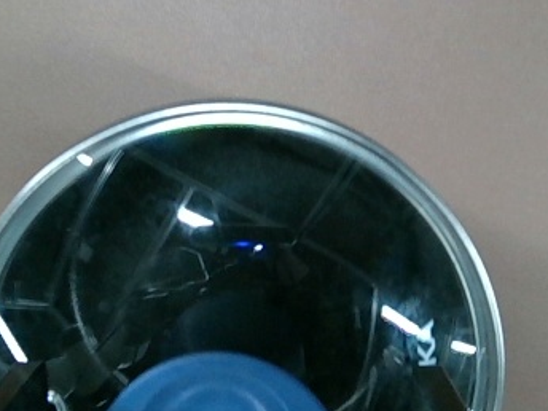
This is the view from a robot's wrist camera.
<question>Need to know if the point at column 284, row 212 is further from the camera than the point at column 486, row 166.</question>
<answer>No</answer>
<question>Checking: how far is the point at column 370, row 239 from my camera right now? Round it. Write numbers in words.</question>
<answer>Eight inches</answer>
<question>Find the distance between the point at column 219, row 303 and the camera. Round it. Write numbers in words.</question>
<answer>Eight inches</answer>
